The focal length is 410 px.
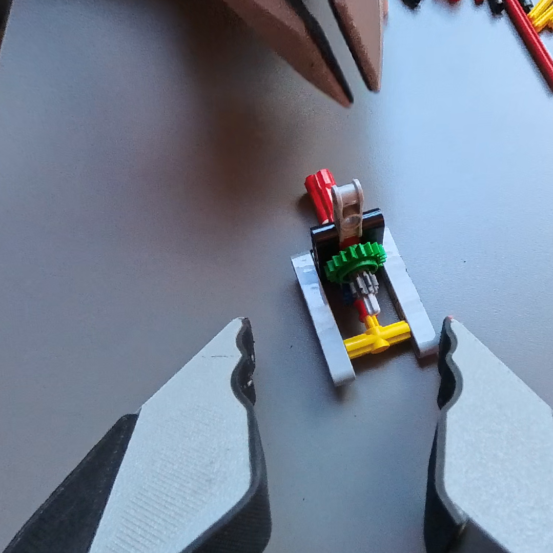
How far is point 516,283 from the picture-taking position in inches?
5.68

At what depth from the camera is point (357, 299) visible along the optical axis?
14.2 cm

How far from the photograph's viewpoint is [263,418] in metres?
0.150

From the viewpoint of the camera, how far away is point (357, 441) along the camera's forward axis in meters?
0.135

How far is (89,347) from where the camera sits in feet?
0.612

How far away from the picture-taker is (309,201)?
0.189 m

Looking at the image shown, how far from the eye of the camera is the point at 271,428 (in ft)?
0.482

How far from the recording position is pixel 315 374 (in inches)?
5.96
